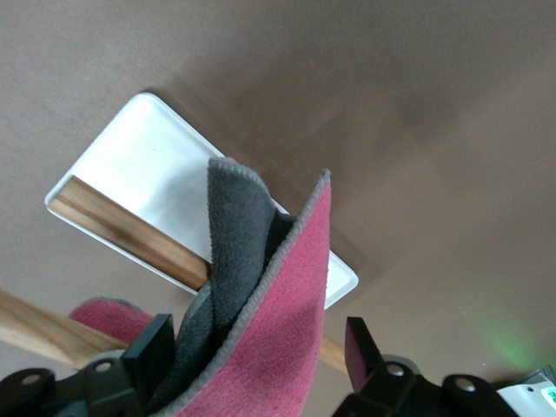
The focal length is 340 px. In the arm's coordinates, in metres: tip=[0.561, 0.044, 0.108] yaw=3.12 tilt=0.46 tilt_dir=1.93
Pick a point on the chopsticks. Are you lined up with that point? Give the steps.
Chopsticks: at (130, 234)
Going straight down, the gripper lands at: (259, 339)
Gap right in the picture: about -0.047 m
Gap up in the picture: about 0.063 m
Picture right, in the arm's axes = (cos(yaw), sin(yaw)) = (cos(3.12), sin(3.12)) = (-1.000, 0.022)
Picture up, in the arm's axes = (-sin(yaw), cos(yaw)) = (-0.022, -1.000)
Move = gap right * picture right + gap up * picture up = -0.047 * (-1.000, 0.022) + 0.063 * (-0.022, -1.000) = (0.046, -0.064) m
New position = tip + move = (0.561, 0.044) + (0.046, -0.064) = (0.607, -0.020) m
Length of the move = sqrt(0.046^2 + (-0.064)^2) = 0.079 m
Lined up (within 0.02 m)? 0.079 >= 0.02, so no
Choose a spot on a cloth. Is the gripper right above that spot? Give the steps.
Cloth: at (269, 287)
Going straight down, the gripper lands at: (259, 339)
Gap right in the picture: about 0.005 m
Gap up in the picture: about 0.038 m
Picture right, in the arm's axes = (cos(yaw), sin(yaw)) = (cos(3.12), sin(3.12)) = (-1.000, 0.022)
Picture up, in the arm's axes = (-sin(yaw), cos(yaw)) = (-0.022, -1.000)
Move = gap right * picture right + gap up * picture up = 0.005 * (-1.000, 0.022) + 0.038 * (-0.022, -1.000) = (-0.006, -0.038) m
New position = tip + move = (0.561, 0.044) + (-0.006, -0.038) = (0.555, 0.006) m
Length of the move = sqrt((-0.006)^2 + (-0.038)^2) = 0.038 m
Lined up (within 0.02 m)? 0.038 >= 0.02, so no
